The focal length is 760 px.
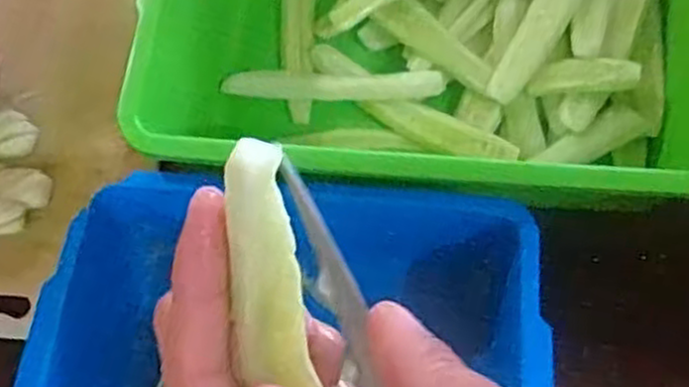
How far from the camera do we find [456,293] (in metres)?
0.48

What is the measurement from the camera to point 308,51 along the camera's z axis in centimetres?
61.5

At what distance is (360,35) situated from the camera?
0.62m

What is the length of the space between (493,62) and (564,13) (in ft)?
0.21

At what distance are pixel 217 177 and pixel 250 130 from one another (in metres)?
0.12

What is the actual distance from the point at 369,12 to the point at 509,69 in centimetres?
11.7

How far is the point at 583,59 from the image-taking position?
0.55m

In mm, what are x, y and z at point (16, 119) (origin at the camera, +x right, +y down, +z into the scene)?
(-257, -59, 607)

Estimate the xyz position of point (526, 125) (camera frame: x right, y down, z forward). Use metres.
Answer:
(0.139, -0.052, 0.569)

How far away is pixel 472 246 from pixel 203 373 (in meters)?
0.30

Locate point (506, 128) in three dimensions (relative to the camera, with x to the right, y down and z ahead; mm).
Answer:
(125, -50, 577)

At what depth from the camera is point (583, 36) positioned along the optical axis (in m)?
0.55

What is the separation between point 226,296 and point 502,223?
30.3 cm

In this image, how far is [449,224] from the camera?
48.8 cm

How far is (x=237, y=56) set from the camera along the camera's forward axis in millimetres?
630

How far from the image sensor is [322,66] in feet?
2.00

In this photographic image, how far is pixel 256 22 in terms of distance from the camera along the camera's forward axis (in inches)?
25.38
